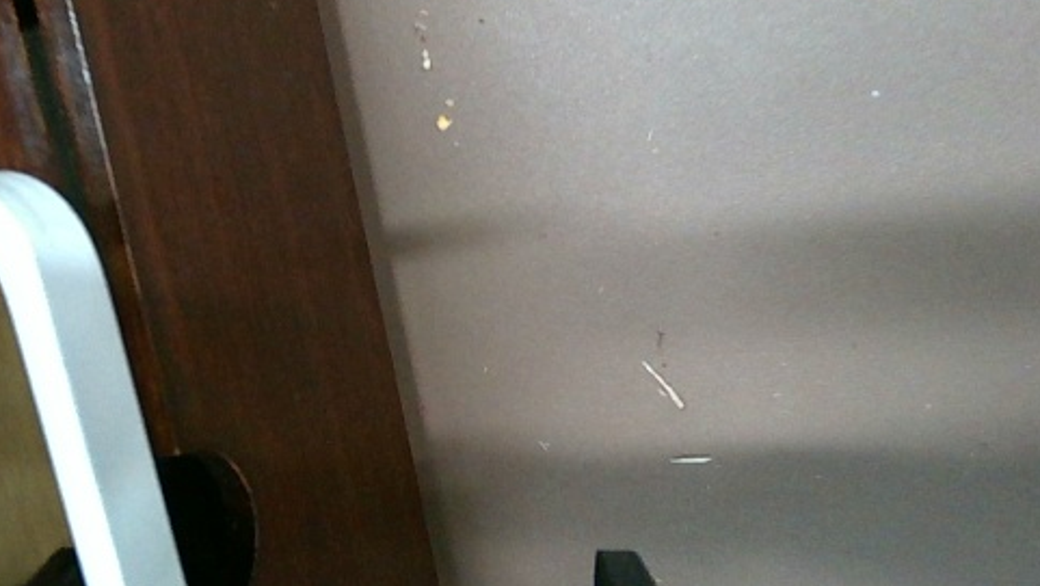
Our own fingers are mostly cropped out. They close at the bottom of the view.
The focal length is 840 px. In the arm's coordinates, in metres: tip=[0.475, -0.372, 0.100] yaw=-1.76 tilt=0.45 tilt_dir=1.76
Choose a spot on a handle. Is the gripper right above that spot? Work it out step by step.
Handle: at (29, 232)
Spot straight below the gripper: (511, 372)
Gap right in the image ≈ -0.028 m
Gap up in the image ≈ 0.075 m
Image right, in the arm's axes = (cos(yaw), sin(yaw)) = (cos(-1.76), sin(-1.76)) = (-0.188, -0.982)
Image up, in the arm's axes = (-sin(yaw), cos(yaw)) = (0.982, -0.188)
Move = gap right × image right + gap up × image up = -0.028 × (-0.188, -0.982) + 0.075 × (0.982, -0.188) = (0.079, 0.013) m
New position = tip + move = (0.475, -0.372) + (0.079, 0.013) = (0.554, -0.359) m
Distance to move = √(0.079² + 0.013²) = 0.080 m
Lined up (within 0.02 m)? 0.080 ≥ 0.02, so no
